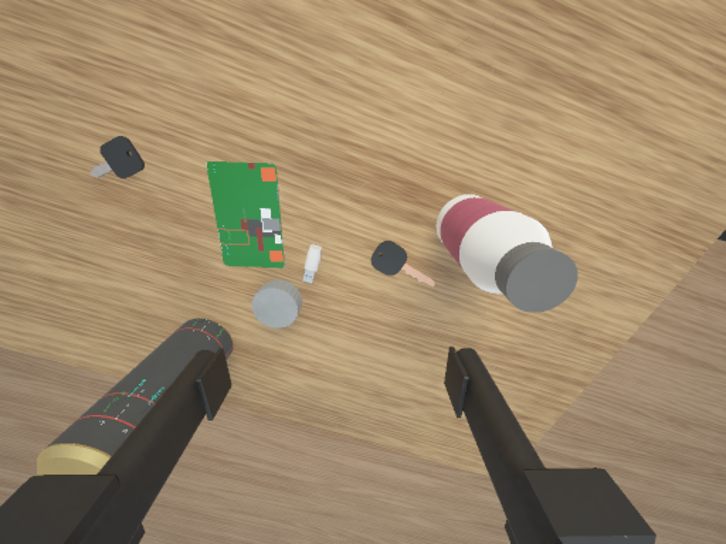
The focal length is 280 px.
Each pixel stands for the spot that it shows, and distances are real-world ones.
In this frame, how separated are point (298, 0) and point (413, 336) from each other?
26.6 centimetres

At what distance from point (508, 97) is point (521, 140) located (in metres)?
0.031

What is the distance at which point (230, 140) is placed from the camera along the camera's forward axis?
208 millimetres

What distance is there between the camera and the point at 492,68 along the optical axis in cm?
18.6

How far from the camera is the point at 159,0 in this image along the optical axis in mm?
178

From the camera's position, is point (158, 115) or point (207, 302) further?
point (207, 302)

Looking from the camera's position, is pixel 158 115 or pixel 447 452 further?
pixel 447 452

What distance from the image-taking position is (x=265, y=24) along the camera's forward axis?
0.181 metres

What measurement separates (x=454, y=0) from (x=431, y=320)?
0.232 metres

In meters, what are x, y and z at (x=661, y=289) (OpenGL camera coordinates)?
(0.258, -0.015, -0.243)

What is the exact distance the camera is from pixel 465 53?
18.3 centimetres

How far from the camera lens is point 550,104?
19.2 centimetres

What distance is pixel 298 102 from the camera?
197mm

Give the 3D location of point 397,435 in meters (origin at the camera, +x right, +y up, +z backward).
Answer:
(0.040, -0.190, -0.325)

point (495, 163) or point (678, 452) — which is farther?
point (678, 452)

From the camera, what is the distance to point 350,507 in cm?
141.6

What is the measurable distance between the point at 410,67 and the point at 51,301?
37.8cm
